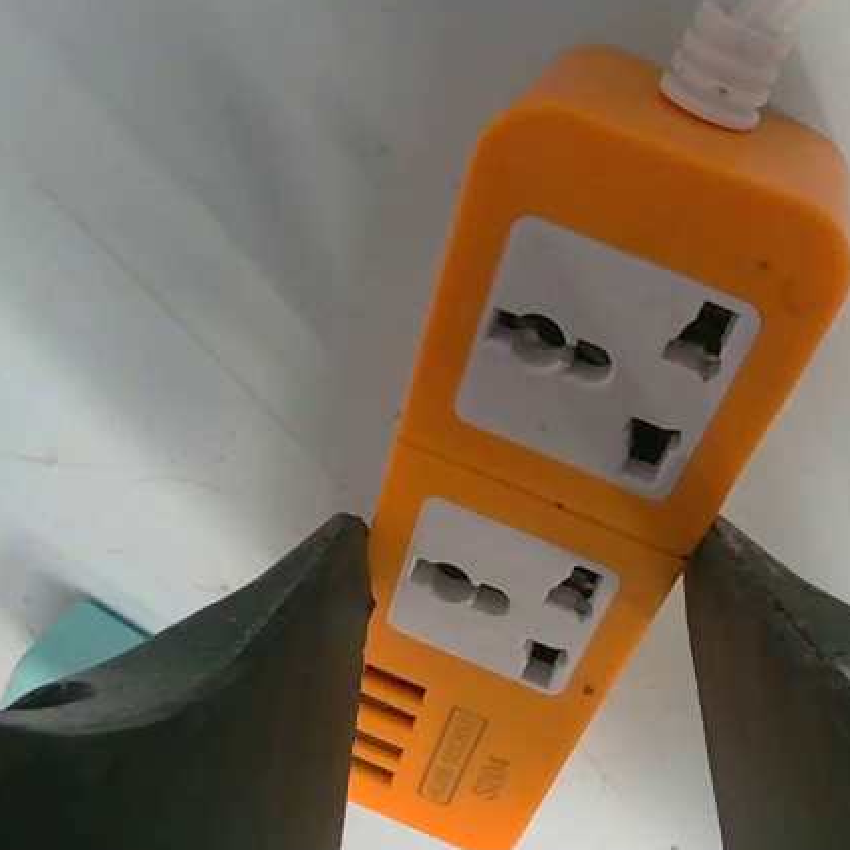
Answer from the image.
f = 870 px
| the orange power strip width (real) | 4.6 cm |
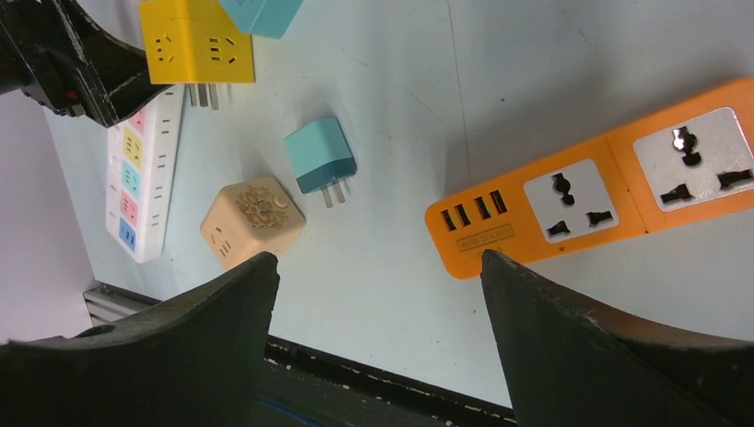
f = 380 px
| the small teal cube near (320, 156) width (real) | 4.4 cm |
